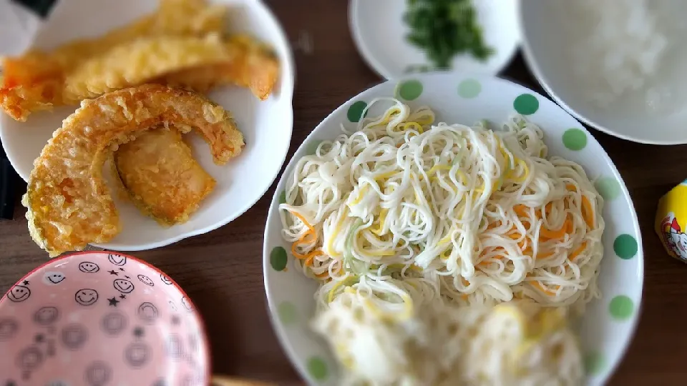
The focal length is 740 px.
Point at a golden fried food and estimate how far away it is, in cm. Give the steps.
Position in the image: (88, 146)
Edges: (28, 217), (200, 95)
Apparent size = √((200 - 28)² + (217 - 95)²) = 211 px
True size ≈ 12.5 cm
Depth = focal length × true size / apparent size = 740 × 12.5 / 211 = 43.8 cm
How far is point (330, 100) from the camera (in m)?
0.457
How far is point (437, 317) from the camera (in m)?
0.415
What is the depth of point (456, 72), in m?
0.434
